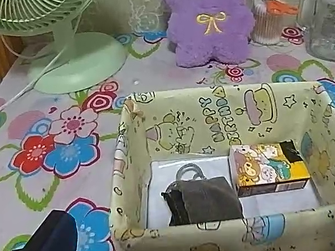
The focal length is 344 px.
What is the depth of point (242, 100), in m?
0.33
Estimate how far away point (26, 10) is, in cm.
36.8
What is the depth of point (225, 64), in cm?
54.3
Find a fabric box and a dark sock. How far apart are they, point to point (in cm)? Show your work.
Fabric box: at (237, 247), depth ≈ 21.9 cm
Dark sock: at (203, 200), depth ≈ 28.8 cm
Gap in the image plane ≈ 2.9 cm
Depth gap = 28.8 - 21.9 = 6.9 cm
Straight-line distance = √(gap in the image plane² + depth gap²) = √(2.9² + 6.9²) = 7.5 cm
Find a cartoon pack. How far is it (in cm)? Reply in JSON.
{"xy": [268, 169], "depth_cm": 33.0}
